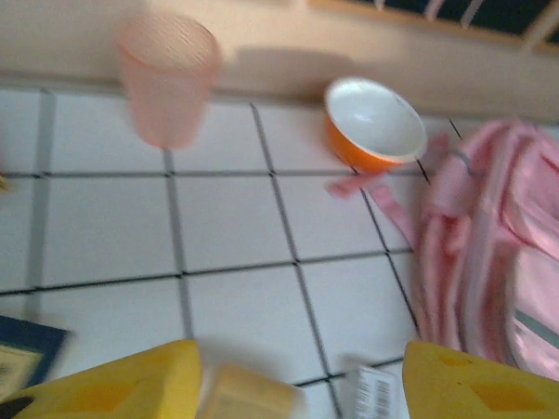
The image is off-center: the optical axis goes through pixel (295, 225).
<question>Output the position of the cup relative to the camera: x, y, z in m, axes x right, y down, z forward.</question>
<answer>(-0.098, -0.113, 0.281)</answer>
